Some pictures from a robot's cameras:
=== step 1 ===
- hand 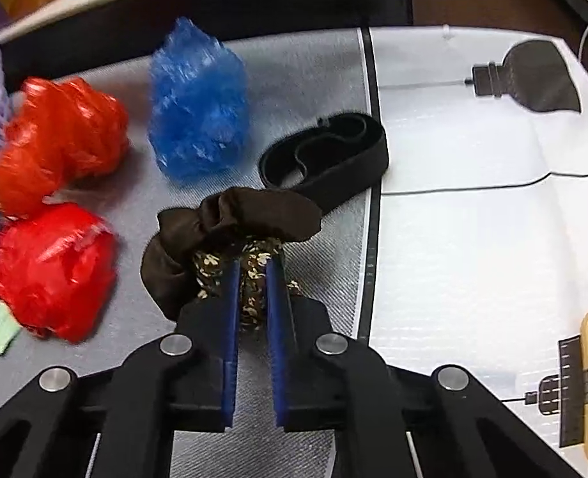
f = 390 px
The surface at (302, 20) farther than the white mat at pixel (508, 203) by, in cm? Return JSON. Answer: {"result_cm": 4.6}
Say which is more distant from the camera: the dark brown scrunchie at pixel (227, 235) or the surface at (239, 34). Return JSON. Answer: {"result": "surface at (239, 34)"}
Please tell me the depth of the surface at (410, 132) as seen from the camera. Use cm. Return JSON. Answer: {"result_cm": 19.7}
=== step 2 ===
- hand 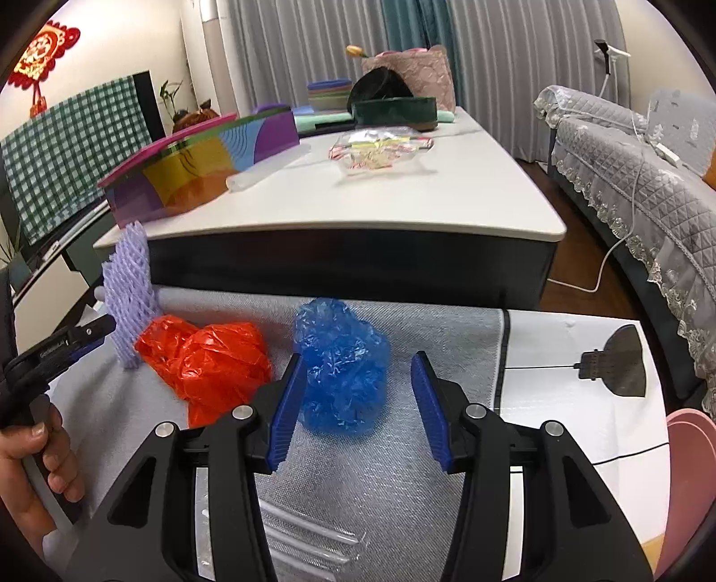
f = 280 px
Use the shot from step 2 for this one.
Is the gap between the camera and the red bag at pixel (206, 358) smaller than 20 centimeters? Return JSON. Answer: {"result": true}
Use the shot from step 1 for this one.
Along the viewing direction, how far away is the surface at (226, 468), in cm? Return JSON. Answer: {"result_cm": 12.7}
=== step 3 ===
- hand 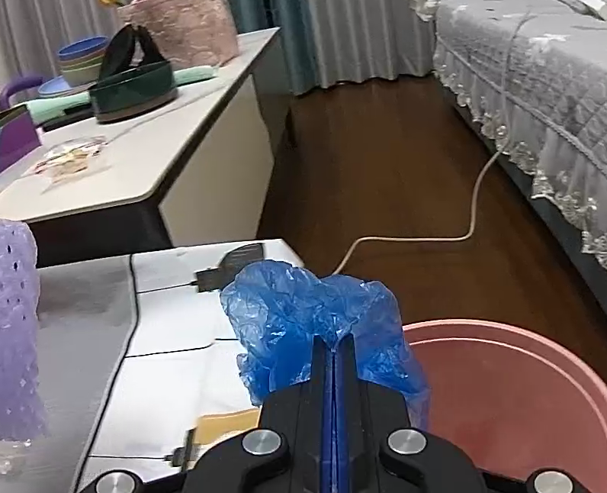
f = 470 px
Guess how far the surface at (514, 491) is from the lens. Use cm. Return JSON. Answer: {"result_cm": 6.8}
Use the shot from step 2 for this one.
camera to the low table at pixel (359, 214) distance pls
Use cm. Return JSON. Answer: {"result_cm": 15.8}
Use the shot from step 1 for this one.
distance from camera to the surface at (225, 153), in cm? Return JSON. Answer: {"result_cm": 20.5}
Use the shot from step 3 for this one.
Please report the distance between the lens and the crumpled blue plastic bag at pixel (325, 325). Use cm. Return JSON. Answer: {"result_cm": 12.5}
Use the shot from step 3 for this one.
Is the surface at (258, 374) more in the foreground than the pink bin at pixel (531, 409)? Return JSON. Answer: {"result": true}
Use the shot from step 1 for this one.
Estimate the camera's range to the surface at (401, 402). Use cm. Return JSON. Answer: {"result_cm": 7.3}
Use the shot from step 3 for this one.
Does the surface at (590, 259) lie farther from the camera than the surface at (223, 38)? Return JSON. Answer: {"result": false}
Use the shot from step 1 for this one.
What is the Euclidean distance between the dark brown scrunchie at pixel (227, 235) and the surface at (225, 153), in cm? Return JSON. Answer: {"result_cm": 8.9}
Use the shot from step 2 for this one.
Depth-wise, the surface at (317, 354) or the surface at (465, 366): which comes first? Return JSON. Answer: {"result": "surface at (317, 354)"}
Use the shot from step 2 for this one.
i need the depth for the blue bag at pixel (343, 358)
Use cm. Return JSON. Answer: {"result_cm": 12.6}
